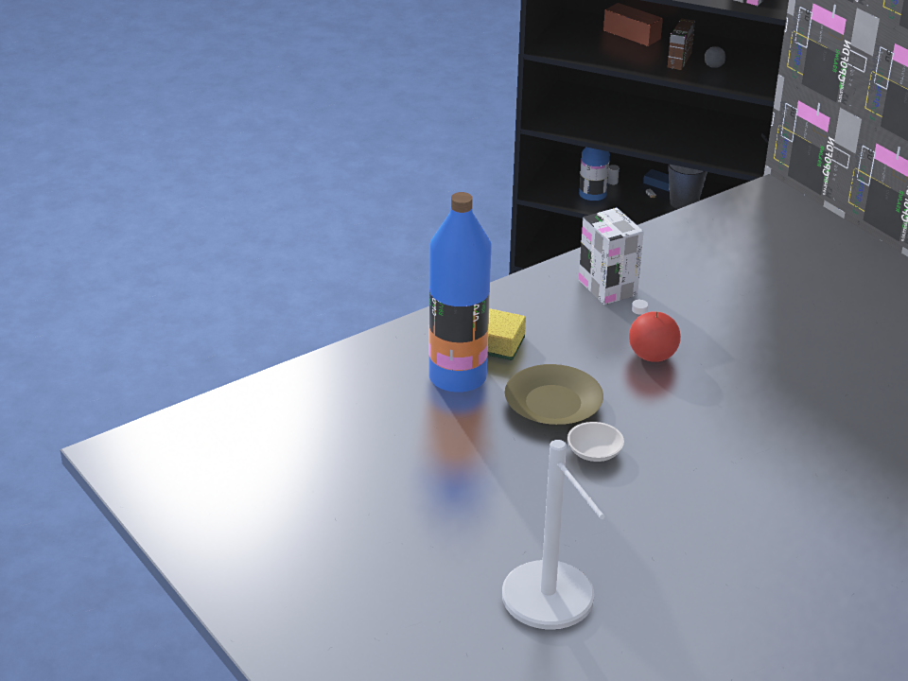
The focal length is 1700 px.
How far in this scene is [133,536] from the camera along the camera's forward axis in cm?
226.0

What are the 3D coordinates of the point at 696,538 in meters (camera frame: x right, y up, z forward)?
(0.326, -0.266, 2.276)

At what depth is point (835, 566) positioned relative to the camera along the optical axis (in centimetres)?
223.7

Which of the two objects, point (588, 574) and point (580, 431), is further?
point (580, 431)

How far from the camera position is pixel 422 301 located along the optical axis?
4.007 metres

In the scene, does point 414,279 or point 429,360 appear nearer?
point 429,360

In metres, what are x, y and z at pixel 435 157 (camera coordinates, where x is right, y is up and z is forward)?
(-0.050, 0.493, 4.562)

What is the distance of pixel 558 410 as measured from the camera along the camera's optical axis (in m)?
2.489

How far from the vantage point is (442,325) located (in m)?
2.467

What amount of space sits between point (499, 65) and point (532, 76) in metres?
1.444

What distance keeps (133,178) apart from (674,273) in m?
2.066

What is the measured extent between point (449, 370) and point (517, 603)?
468mm

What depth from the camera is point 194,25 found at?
5.199 meters

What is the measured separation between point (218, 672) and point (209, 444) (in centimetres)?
77.0

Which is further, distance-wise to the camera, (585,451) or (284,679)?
(585,451)

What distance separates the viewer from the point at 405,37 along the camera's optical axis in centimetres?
515.5

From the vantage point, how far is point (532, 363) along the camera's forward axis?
8.495 ft
